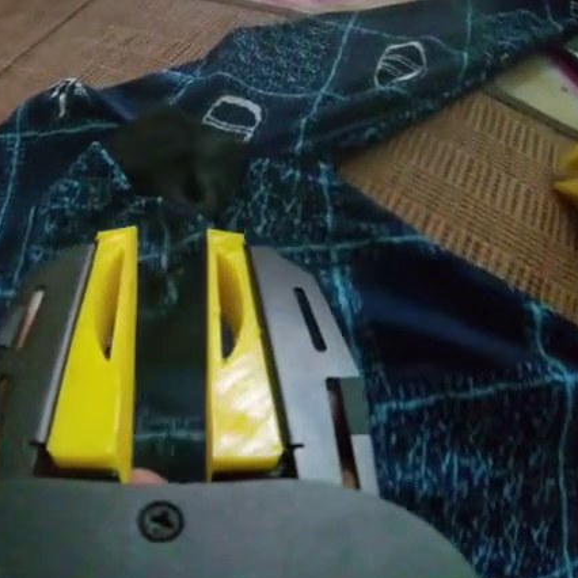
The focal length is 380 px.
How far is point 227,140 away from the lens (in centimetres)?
31.1

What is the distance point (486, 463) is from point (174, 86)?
16.84 inches

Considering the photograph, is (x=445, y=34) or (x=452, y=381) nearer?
(x=452, y=381)

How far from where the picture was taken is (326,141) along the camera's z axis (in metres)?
0.32

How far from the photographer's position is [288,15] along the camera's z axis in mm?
422

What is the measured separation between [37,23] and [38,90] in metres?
0.26

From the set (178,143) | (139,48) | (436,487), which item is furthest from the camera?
(139,48)

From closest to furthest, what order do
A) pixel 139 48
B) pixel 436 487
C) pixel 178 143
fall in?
pixel 436 487
pixel 178 143
pixel 139 48

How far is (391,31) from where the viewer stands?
40.0 centimetres

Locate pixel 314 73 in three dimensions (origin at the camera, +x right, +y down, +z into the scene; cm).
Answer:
(3.7, -22.3, 36.9)

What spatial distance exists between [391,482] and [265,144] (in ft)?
0.89

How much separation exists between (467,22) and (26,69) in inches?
25.02

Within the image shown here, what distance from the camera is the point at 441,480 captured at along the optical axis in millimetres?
208

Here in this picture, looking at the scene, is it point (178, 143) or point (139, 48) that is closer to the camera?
point (178, 143)

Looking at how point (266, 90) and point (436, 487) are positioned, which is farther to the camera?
point (266, 90)

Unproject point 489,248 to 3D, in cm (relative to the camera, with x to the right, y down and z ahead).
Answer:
(15.8, -2.6, 28.6)

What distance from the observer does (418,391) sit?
0.739ft

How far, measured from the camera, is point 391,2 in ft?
1.47

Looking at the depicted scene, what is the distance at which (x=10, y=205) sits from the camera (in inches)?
11.57

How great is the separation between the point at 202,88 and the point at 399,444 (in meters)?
0.35

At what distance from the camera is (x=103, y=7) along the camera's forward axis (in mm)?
471

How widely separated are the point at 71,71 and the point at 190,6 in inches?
8.13

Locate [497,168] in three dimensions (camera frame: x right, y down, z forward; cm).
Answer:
(19.3, -9.8, 31.8)
